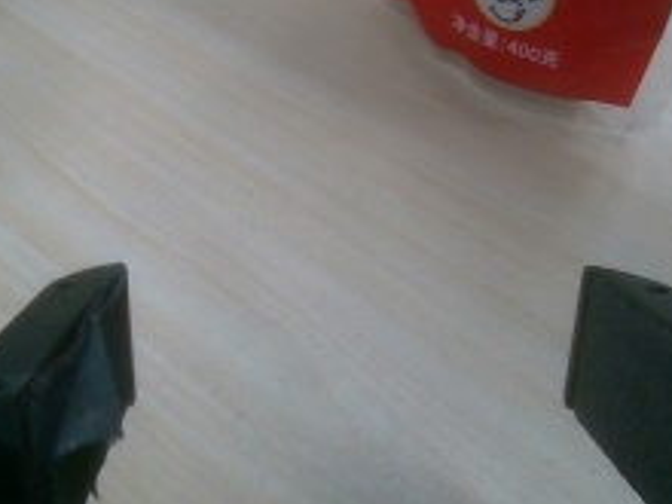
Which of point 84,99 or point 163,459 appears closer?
point 163,459

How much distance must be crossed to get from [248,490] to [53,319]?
71mm

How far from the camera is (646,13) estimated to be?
160 millimetres

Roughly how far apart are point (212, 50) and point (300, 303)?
9.8cm

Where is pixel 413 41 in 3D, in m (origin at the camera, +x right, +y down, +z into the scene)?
(0.024, -0.067, 0.213)

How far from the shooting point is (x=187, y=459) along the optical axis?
13.6 cm

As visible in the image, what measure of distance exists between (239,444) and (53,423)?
76mm

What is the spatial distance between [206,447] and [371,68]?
0.124 metres

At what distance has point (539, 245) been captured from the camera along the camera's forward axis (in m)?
0.169

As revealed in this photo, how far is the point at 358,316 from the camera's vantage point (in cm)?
15.6

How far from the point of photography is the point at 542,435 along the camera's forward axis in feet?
0.464

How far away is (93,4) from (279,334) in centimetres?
14.5

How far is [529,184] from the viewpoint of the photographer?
7.09 inches

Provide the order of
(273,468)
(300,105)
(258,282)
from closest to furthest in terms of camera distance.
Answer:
(273,468) < (258,282) < (300,105)

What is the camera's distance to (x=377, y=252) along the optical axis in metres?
0.167

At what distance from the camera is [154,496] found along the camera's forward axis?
0.132m

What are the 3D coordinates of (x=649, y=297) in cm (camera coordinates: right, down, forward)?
(3.9, 0.6, 8.7)

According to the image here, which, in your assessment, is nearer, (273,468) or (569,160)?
(273,468)

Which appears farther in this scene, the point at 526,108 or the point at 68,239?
the point at 526,108

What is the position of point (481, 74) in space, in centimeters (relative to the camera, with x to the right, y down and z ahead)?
(4.3, -5.3, 20.4)

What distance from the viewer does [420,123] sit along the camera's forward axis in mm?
192

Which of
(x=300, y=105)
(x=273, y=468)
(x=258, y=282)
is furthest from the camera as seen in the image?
(x=300, y=105)

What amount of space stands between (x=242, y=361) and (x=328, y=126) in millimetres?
76
